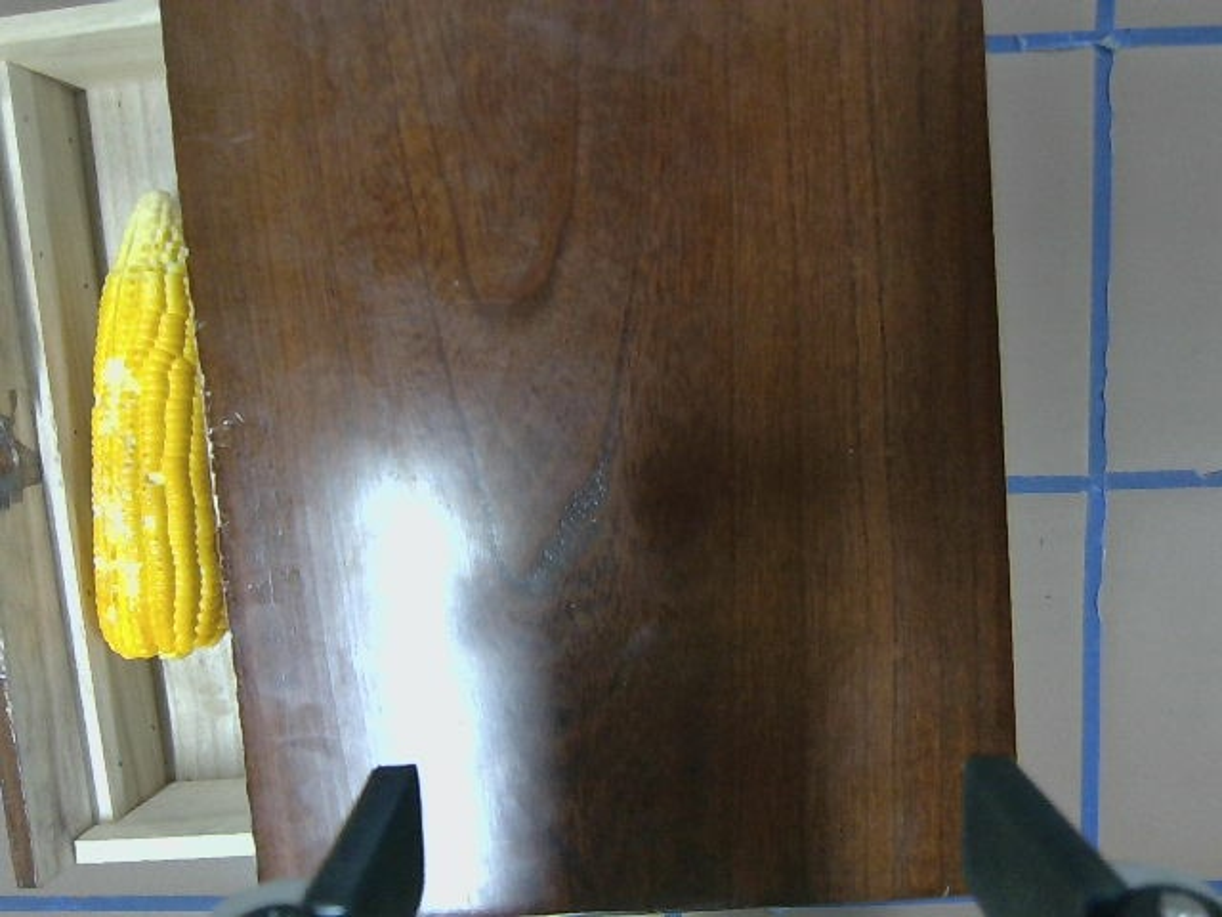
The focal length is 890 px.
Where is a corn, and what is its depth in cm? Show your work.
Position in the image: (155, 461)
Edge pixels: (122, 237), (165, 657)
Apparent size = sqrt((165 - 122)**2 + (657 - 237)**2) = 422 px
True size ~ 17.2 cm
Depth = focal length * true size / apparent size = 890 * 17.2 / 422 = 36.3 cm
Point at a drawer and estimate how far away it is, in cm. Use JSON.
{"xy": [58, 287], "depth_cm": 36.7}
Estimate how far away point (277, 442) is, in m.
0.289
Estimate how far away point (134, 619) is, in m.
0.353
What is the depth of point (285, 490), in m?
0.290
